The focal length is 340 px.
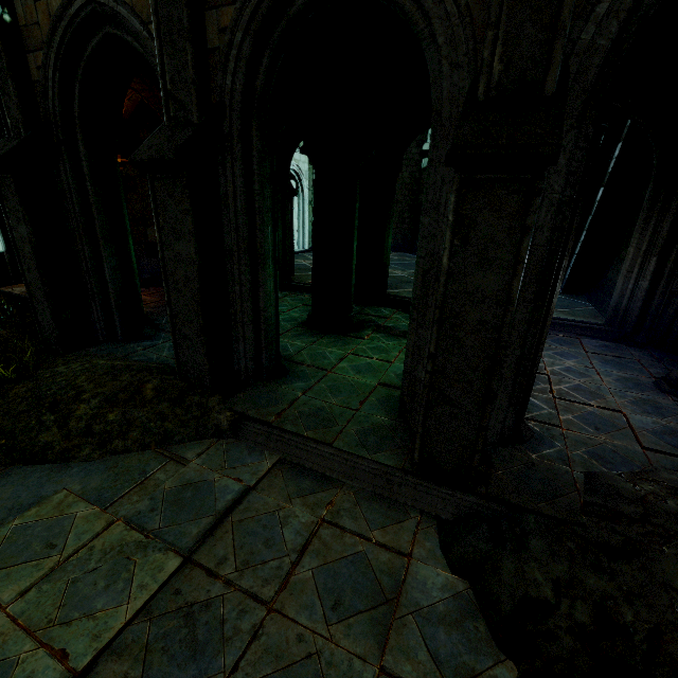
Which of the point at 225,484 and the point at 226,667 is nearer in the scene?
the point at 226,667

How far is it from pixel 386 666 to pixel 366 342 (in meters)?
4.85

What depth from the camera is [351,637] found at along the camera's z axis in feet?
7.46

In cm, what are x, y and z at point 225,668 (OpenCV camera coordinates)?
(-70, 202, 208)

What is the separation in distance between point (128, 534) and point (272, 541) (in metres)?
1.21

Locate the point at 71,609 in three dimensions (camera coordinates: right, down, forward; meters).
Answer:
(-1.82, 1.84, 2.31)

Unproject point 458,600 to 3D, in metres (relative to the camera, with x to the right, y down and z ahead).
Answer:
(0.87, 1.91, 2.48)

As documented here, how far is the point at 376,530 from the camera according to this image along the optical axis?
9.80 ft

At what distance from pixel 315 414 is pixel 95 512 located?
2323 mm

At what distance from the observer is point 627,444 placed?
156 inches

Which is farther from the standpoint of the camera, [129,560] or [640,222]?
[640,222]

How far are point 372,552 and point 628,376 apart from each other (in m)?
5.49

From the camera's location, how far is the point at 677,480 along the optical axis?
11.2ft

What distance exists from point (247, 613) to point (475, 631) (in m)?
1.56

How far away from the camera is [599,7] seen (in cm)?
232

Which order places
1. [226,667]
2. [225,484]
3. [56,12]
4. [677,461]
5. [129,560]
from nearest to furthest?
[226,667] → [129,560] → [225,484] → [677,461] → [56,12]

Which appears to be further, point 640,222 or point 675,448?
point 640,222

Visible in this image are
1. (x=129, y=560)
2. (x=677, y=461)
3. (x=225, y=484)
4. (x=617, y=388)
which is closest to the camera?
(x=129, y=560)

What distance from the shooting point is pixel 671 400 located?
4922 mm

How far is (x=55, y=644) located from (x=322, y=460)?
2.31 m

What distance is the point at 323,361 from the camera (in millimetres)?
5664

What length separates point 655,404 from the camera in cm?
482

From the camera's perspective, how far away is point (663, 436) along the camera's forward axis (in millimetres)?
4070
